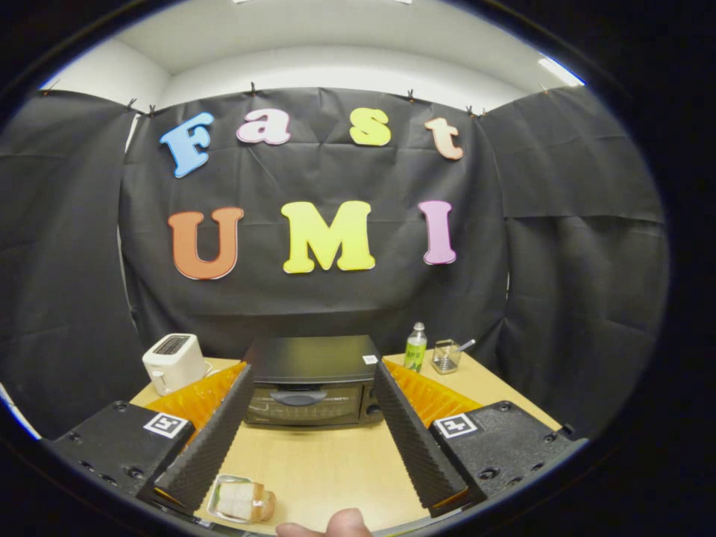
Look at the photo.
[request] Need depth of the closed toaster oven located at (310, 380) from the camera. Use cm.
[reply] 41.1 cm from the camera.
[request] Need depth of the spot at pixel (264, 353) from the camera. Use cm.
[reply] 50.0 cm from the camera.
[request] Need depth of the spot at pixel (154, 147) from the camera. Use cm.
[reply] 63.4 cm from the camera.
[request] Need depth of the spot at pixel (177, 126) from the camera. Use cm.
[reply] 65.3 cm from the camera.
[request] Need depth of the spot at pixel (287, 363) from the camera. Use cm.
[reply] 46.9 cm from the camera.
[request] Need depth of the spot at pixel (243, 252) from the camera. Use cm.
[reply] 81.4 cm from the camera.
